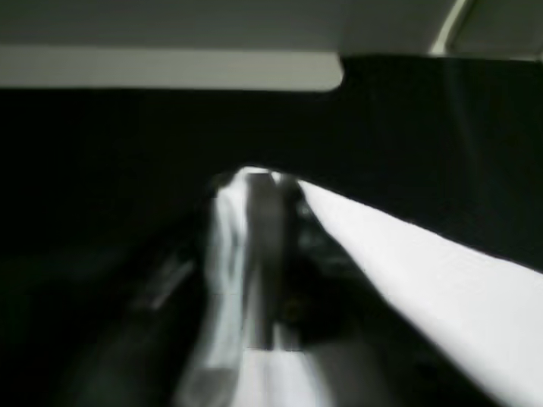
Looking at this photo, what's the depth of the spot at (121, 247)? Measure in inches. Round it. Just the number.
10
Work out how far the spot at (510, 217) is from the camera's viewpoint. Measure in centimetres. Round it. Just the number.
31
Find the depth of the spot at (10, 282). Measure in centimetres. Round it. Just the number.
24
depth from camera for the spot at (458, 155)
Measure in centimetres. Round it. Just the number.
35
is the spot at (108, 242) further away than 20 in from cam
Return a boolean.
false
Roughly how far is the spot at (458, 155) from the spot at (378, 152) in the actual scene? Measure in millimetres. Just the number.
67
